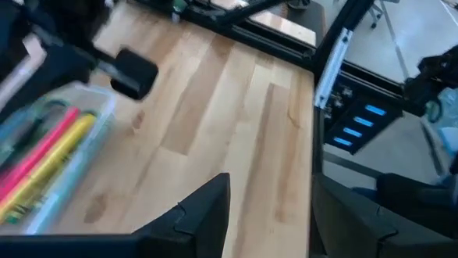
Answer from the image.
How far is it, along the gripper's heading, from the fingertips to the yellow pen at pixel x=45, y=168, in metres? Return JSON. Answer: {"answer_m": 0.136}
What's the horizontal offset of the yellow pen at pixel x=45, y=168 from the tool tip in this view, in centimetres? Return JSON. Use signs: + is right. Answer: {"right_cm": -22.3}
